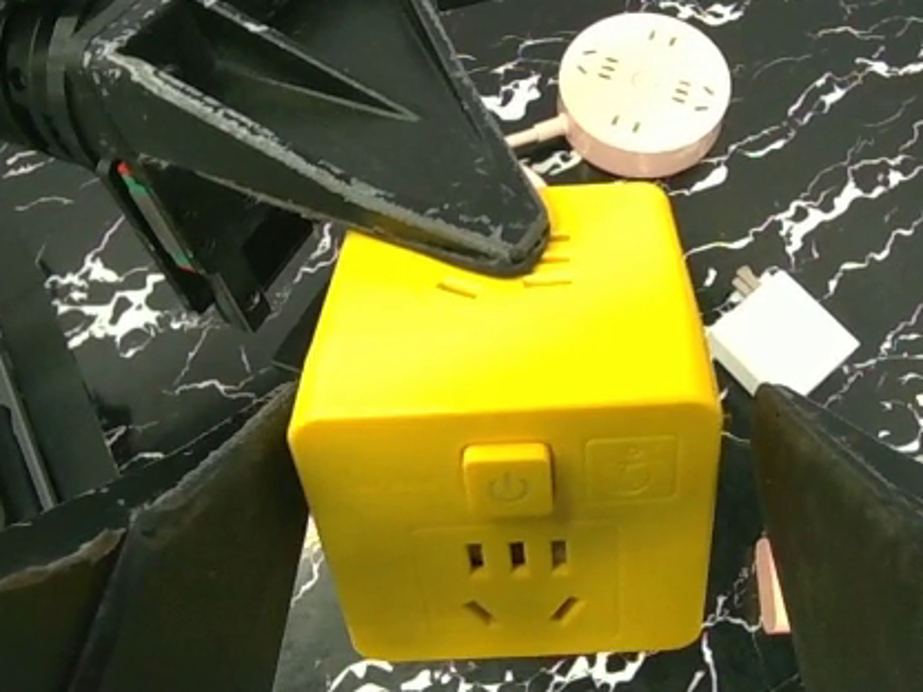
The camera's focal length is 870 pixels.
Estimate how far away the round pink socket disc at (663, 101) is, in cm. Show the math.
Real size: about 9.8 cm
Edge pixels: (560, 71), (722, 119)
Size in pixels = sqrt((722 - 560)^2 + (119 - 71)^2) = 169 px
Distance = focal length * real size / size in pixels = 870 * 9.8 / 169 = 50.4 cm
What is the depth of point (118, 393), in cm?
46.1
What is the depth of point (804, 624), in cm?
12.1
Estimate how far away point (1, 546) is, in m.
0.08
